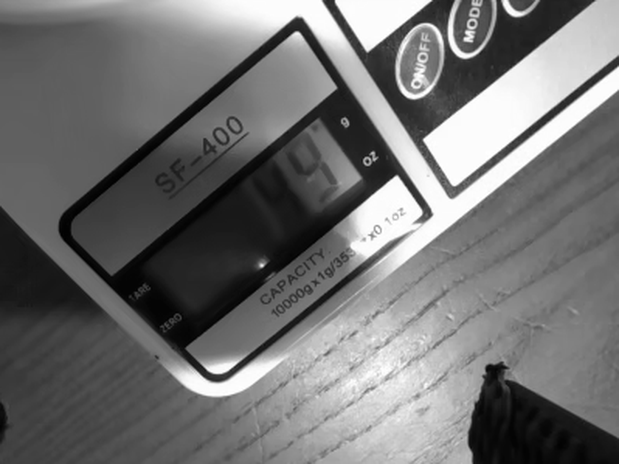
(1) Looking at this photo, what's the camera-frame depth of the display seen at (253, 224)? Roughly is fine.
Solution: about 0.11m
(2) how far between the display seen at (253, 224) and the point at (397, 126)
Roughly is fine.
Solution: about 0.04m
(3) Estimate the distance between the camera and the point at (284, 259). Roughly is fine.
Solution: about 0.12m
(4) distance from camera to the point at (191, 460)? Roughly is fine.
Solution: about 0.14m
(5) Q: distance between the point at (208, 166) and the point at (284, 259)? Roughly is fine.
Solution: about 0.03m
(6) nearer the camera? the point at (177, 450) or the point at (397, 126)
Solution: the point at (397, 126)
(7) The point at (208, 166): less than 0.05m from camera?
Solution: no
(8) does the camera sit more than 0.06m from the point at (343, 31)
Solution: yes
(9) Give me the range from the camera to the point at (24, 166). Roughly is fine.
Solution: about 0.10m
